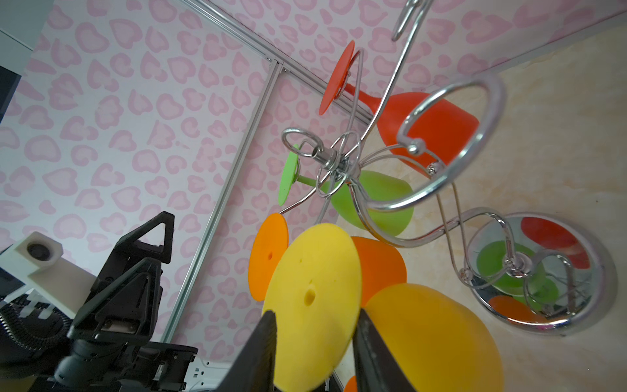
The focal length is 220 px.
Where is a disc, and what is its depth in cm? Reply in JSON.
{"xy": [273, 237], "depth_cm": 21.0}
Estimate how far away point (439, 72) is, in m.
0.548
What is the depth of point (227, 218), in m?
0.753
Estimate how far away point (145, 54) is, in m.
0.634
